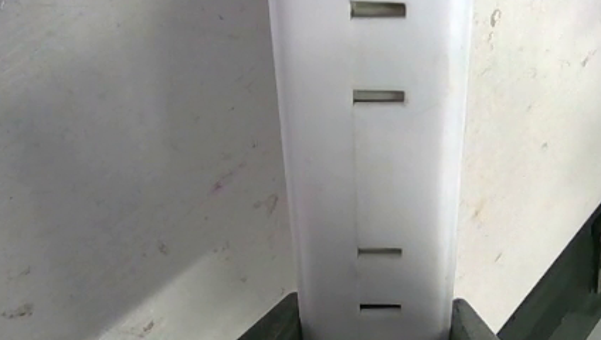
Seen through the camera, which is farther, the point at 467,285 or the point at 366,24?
the point at 467,285

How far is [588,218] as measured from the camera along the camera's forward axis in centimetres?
35.3

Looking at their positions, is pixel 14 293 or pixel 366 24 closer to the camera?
pixel 366 24

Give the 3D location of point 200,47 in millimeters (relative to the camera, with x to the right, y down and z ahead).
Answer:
(-21, -27, 145)

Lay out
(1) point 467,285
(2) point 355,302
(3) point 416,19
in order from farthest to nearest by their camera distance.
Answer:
(1) point 467,285 → (2) point 355,302 → (3) point 416,19

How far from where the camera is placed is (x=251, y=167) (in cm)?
16.5

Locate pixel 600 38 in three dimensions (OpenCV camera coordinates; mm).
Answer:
(143, -63, 281)

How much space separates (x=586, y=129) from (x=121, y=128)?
250 millimetres

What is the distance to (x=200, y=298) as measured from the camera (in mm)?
168

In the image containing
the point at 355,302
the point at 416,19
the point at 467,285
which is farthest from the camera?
the point at 467,285

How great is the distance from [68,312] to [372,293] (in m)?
0.071

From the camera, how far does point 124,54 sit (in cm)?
13.4

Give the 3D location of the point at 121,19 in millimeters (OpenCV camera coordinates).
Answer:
(-34, -29, 132)

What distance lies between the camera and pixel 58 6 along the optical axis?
124mm

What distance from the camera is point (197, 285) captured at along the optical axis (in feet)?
0.542

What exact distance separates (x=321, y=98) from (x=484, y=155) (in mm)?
163

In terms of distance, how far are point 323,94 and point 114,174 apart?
63 millimetres

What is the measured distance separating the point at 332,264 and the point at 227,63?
0.203ft

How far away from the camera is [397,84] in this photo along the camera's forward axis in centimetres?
9.5

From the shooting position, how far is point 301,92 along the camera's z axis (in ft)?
0.317

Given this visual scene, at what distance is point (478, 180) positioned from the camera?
0.809 ft

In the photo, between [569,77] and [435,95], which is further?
[569,77]
